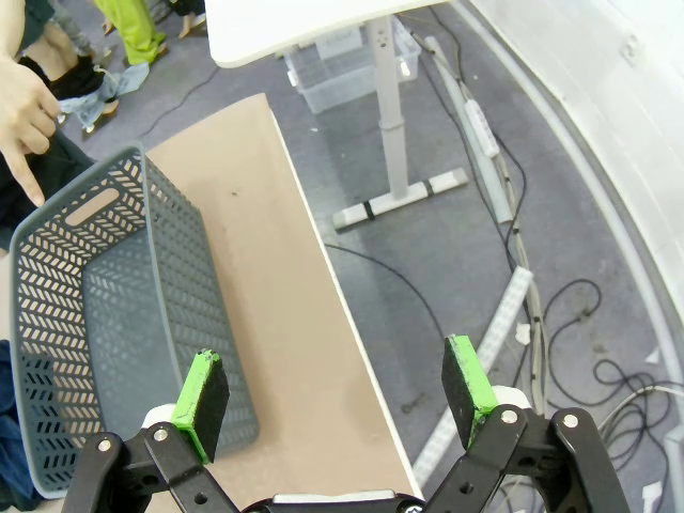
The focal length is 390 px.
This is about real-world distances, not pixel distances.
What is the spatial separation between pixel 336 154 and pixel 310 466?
4.334 ft

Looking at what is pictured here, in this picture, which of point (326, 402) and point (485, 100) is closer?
point (326, 402)

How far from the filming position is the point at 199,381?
0.114 meters

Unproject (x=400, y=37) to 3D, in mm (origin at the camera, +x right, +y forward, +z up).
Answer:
(257, 1483, 992)

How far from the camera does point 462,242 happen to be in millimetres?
1286

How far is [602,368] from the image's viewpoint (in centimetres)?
104.5

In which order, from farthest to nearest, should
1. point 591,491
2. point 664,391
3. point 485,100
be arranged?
point 485,100
point 664,391
point 591,491

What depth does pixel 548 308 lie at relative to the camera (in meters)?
1.155

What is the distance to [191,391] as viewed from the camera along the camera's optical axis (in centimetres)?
11.0

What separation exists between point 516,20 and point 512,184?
28.77 inches

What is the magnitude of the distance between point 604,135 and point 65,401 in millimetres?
1565

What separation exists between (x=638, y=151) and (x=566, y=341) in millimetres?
664

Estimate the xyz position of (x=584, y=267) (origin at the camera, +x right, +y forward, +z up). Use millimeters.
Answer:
(837, 1162, -7)

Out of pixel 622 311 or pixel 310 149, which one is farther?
pixel 310 149

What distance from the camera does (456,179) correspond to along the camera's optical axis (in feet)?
4.376

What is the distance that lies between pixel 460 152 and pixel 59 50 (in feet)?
6.677

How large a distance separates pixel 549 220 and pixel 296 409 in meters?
1.223

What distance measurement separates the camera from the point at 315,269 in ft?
1.252

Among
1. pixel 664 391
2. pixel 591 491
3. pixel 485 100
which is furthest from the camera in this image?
pixel 485 100

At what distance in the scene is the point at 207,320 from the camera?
332 mm

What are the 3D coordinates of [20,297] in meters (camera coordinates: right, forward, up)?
(-0.357, 0.327, -0.035)

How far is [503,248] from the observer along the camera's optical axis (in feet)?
4.100

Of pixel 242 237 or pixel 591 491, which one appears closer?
pixel 591 491
